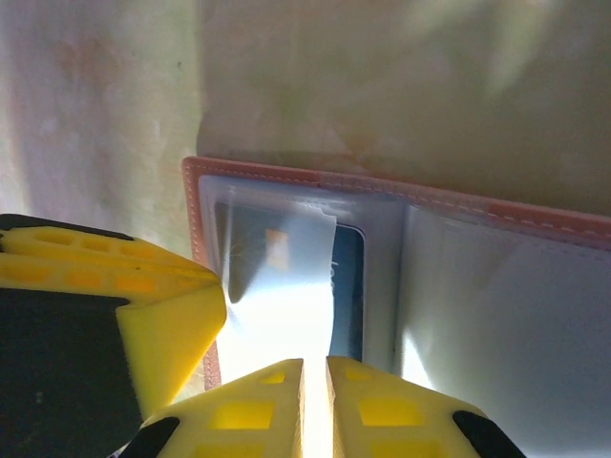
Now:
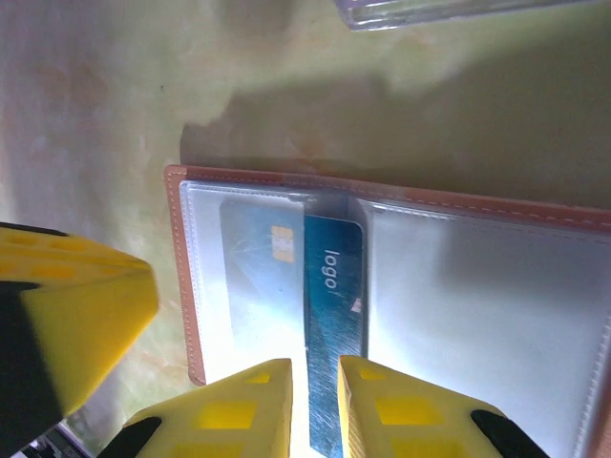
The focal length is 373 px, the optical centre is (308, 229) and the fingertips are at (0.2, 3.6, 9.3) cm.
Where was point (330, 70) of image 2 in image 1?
[392, 43]
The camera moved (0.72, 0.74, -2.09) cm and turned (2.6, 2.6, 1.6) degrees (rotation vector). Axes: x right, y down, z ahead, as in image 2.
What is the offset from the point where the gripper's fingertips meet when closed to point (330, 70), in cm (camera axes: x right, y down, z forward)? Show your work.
Same point in image 1: (392, 43)
Lens distortion: small
Without the rotation = (392, 43) rotated by (-2.6, -2.6, -1.6) degrees = (368, 63)
Shift in x = 368 − 330 = 38 px
Pixels from centre = 368 − 308 = 60 px
Depth = (focal length × move right − pixels from centre × move ahead) / shift = (373 × 0.72 − 60 × (-2.09)) / 38 = (268.56 − (-125.4)) / 38 = 393.96 / 38 = 10.4 cm
Right of the camera = (x − centre x) × depth / focal length = (330 − 308) × 10.4 / 373 = 0.6 cm
Down from the camera = (y − centre y) × depth / focal length = (70 − 229) × 10.4 / 373 = -4.4 cm
From the fingertips = (right, down, depth) − fingertips = (0.6, -4.4, 10.4) − (0.2, 3.6, 9.3) = (0.4, -8.0, 1.1) cm
Would the fingertips close on that exact spot? no
